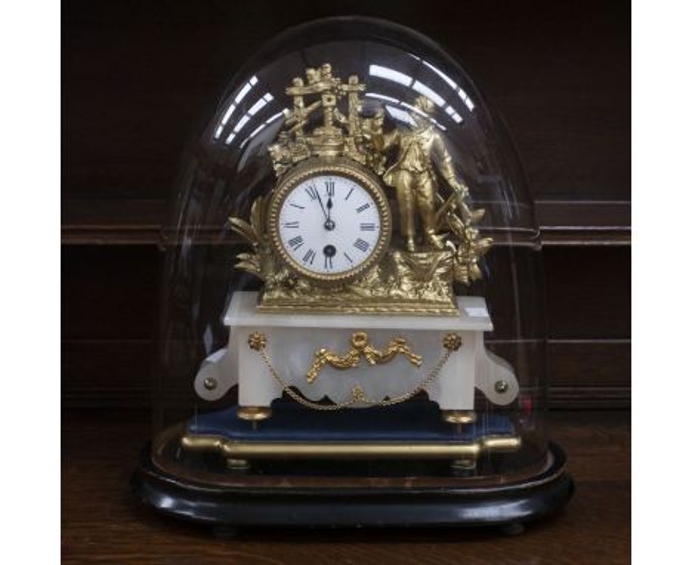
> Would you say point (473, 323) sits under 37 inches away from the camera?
no
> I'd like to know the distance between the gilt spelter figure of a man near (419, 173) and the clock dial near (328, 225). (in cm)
8.9 centimetres
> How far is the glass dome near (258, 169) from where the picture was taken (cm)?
171.2 centimetres
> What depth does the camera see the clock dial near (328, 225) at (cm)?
166.6 centimetres
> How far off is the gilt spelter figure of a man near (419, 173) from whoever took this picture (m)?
1.686 metres
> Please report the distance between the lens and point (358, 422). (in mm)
1705 millimetres
